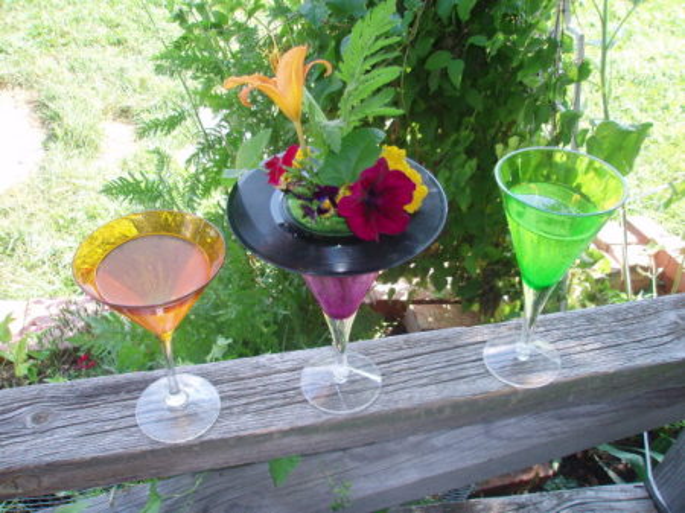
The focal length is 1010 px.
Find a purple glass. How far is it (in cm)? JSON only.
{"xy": [340, 364], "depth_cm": 91.3}
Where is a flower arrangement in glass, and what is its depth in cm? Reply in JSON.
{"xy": [338, 154], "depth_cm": 74.5}
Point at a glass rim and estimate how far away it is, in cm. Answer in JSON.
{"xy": [154, 305], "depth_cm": 75.0}
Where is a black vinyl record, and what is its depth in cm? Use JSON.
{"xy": [326, 250], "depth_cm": 76.4}
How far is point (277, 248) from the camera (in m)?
0.765
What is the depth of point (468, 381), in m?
0.897
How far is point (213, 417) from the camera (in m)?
0.855
